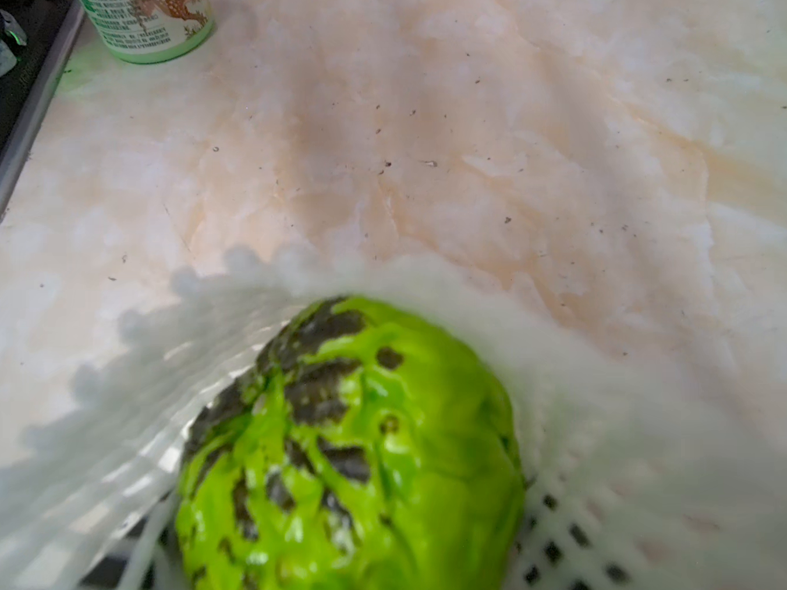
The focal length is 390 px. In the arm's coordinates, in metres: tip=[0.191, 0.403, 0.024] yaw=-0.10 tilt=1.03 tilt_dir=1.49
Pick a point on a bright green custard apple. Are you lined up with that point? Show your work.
Bright green custard apple: pixel (351, 487)
Spot straight below the gripper: (352, 502)
Offset right in the image ~ 0.001 m
Offset up in the image ~ 0.000 m
Image right, in the arm's axes = (cos(yaw), sin(yaw)) = (cos(-0.10), sin(-0.10)) = (0.995, -0.100)
Image up, in the arm's axes = (-sin(yaw), cos(yaw)) = (0.100, 0.995)
Move = offset right * image right + offset up * image up = 0.001 * (0.995, -0.100) + 0.000 * (0.100, 0.995) = (0.001, 0.000) m
New position = tip + move = (0.191, 0.403) + (0.001, 0.000) = (0.192, 0.403) m
Distance to move = sqrt(0.001**2 + 0.000**2) = 0.001 m
Lined up (within 0.02 m)? 0.001 < 0.02, so yes
